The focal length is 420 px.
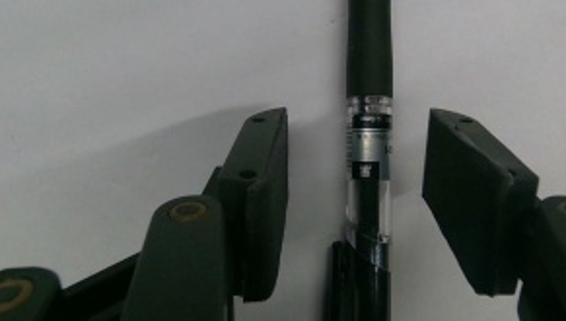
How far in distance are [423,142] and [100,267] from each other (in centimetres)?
8.8

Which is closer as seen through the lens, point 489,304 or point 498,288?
point 498,288

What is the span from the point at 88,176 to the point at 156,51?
0.034 m

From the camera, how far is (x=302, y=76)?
0.110m

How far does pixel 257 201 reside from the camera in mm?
67

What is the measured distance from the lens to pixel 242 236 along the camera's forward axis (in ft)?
0.229

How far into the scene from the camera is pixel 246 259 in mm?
70

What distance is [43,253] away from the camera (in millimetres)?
106

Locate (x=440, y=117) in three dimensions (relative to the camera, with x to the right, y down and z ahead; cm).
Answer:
(3.4, -0.9, 8.7)

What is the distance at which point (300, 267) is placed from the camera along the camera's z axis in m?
0.111

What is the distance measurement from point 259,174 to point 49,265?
6.6cm

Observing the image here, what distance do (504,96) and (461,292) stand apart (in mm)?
57

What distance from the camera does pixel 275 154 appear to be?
0.254 ft

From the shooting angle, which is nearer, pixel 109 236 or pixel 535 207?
pixel 535 207

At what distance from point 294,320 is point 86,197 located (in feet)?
0.195

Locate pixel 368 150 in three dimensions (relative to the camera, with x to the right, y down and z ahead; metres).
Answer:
(0.020, -0.002, 0.095)

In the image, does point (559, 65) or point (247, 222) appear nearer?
point (247, 222)

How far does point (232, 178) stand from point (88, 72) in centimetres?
5.9

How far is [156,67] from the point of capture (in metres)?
0.107

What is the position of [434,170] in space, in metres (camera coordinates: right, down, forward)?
(0.034, 0.002, 0.091)

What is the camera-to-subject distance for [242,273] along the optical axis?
7.0 cm
